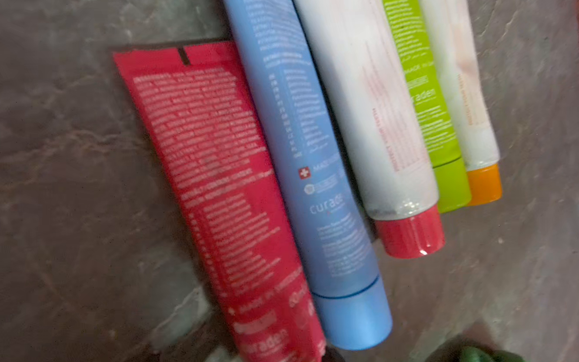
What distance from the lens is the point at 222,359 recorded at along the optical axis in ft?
0.341

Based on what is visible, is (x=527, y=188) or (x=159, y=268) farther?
(x=527, y=188)

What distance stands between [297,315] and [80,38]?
107 mm

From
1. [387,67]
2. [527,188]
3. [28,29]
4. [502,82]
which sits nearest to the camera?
[28,29]

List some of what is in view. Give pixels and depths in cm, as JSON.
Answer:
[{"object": "red toothpaste tube", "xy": [217, 193], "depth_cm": 9.1}]

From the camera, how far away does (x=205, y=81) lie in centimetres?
9.6

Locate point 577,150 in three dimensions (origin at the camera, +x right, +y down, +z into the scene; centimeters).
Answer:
(32.7, -3.1, 39.7)

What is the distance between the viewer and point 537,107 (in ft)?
1.057

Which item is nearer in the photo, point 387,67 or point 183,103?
point 183,103

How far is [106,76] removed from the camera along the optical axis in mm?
85

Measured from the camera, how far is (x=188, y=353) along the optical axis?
0.096m

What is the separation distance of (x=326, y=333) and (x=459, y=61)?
15.1cm

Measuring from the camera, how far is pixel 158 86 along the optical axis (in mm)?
88

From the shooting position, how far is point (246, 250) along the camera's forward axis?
0.093 metres

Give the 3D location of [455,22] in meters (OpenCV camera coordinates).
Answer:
(0.088, -0.080, 0.180)

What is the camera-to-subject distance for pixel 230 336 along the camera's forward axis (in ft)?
0.350

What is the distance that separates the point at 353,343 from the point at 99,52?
129 mm

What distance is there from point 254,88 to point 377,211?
0.258 ft
